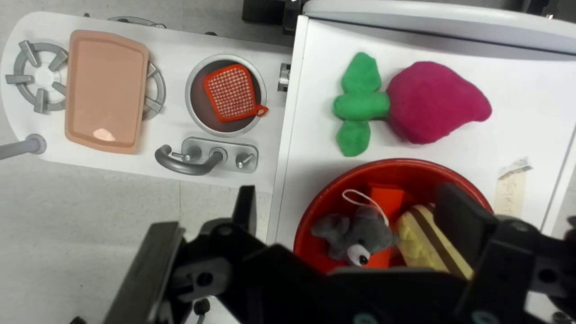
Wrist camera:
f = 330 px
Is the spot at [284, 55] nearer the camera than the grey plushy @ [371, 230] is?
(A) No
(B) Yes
A
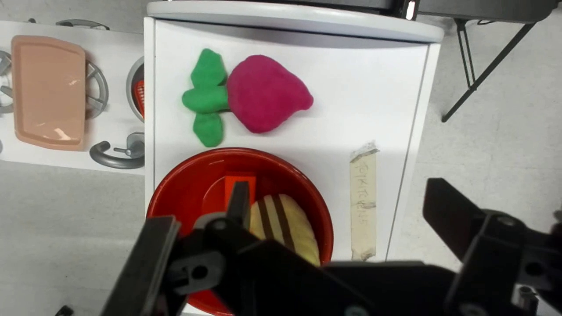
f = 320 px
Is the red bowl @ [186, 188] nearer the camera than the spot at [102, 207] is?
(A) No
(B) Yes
B
